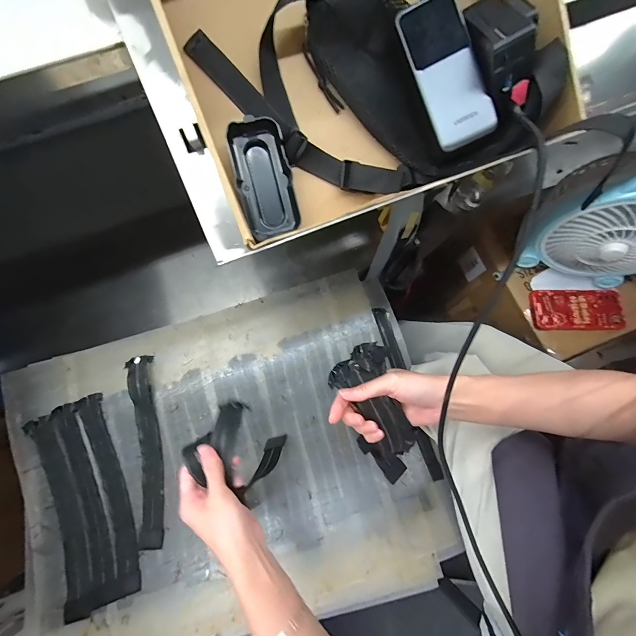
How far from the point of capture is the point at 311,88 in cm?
33.0

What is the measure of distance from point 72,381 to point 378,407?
50.6 cm

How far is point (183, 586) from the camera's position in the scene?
478 mm

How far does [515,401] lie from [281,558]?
0.402 metres

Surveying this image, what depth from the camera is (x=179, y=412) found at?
20.66 inches

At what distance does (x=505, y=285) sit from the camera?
0.664m

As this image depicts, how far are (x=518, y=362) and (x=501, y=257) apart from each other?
244mm

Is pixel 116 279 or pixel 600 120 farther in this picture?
pixel 116 279

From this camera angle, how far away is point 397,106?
318 mm

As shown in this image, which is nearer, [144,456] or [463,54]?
[463,54]

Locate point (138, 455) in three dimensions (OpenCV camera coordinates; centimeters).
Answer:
(-28.9, 22.2, 52.1)

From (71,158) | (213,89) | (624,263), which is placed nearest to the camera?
(213,89)

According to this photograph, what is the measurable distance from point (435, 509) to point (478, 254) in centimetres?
50.6

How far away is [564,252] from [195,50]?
2.065ft

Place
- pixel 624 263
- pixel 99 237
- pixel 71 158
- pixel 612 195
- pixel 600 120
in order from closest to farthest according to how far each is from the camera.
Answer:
pixel 600 120 → pixel 612 195 → pixel 624 263 → pixel 99 237 → pixel 71 158

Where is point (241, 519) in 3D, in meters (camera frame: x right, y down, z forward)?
(-0.080, 0.211, 0.339)

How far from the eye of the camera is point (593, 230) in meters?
0.512

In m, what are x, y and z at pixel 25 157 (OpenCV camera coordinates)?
(-0.937, -0.513, 1.038)

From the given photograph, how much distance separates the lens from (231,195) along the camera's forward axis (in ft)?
0.836

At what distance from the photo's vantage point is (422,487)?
508 millimetres

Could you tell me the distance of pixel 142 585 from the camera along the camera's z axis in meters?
0.478

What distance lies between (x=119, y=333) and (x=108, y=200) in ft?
2.323

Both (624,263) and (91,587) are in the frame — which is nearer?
(91,587)
